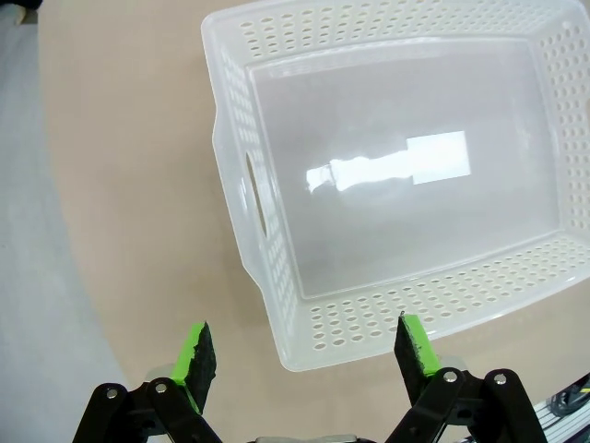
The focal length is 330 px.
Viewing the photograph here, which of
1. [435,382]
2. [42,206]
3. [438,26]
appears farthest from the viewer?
[42,206]

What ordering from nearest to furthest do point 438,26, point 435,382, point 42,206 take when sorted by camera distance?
1. point 435,382
2. point 438,26
3. point 42,206

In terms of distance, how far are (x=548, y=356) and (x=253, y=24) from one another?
41.1 cm

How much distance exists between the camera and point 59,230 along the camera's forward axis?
0.837ft

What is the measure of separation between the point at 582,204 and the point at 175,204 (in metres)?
0.352

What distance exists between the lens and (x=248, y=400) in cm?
27.9

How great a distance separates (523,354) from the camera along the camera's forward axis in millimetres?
268

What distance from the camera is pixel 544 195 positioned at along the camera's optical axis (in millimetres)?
239

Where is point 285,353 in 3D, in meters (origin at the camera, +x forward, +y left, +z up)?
(0.189, 0.006, -0.075)

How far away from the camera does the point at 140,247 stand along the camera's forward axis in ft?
0.837

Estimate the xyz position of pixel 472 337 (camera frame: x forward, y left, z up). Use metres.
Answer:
(0.264, -0.162, -0.101)

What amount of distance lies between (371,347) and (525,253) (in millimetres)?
170

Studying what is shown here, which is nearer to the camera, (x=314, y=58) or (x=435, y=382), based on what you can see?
(x=435, y=382)

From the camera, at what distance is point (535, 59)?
0.218 metres

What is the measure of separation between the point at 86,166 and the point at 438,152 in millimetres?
288

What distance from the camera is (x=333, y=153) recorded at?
0.783ft

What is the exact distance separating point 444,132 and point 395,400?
24.1 centimetres

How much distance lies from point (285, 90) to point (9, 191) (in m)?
0.291

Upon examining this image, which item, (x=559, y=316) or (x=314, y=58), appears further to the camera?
(x=559, y=316)

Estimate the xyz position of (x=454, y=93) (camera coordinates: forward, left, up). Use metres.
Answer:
(0.228, -0.125, 0.104)

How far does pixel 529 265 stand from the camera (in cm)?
22.0

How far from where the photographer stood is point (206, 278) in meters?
0.258
